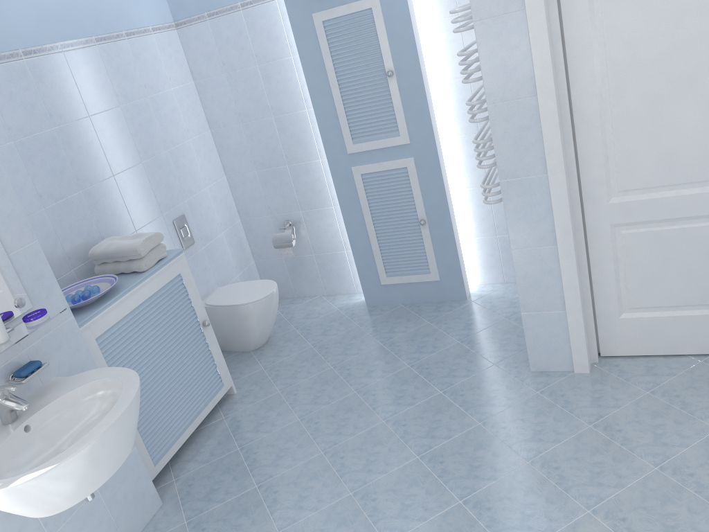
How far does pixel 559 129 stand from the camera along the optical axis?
250 centimetres

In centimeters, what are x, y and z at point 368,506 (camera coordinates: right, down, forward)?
(6, 98, 250)

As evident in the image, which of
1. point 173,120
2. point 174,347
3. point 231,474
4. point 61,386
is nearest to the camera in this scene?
point 61,386

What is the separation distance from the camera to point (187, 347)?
323 cm

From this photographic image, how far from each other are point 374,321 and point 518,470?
165 cm

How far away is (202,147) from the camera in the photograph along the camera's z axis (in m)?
4.14

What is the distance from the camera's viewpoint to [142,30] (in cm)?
370

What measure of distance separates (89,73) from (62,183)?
659 mm

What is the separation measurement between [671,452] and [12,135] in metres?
3.14

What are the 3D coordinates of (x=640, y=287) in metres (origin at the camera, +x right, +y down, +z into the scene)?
(1.30, 0.10, 2.80)

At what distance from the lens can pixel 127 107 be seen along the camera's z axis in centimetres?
353

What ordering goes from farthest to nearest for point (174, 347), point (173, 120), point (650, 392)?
point (173, 120), point (174, 347), point (650, 392)

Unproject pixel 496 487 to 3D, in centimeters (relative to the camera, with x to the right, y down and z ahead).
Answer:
(56, 87, 242)

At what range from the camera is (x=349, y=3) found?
3.36m

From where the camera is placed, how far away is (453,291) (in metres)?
3.92

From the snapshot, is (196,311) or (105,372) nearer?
(105,372)

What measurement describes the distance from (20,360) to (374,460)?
1.50 metres

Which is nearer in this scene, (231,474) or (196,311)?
(231,474)

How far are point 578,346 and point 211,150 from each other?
2706 millimetres

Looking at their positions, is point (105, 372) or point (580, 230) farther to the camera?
point (580, 230)

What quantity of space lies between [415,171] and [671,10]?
1628 mm

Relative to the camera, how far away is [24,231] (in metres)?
2.29

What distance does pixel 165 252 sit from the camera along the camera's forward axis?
316cm
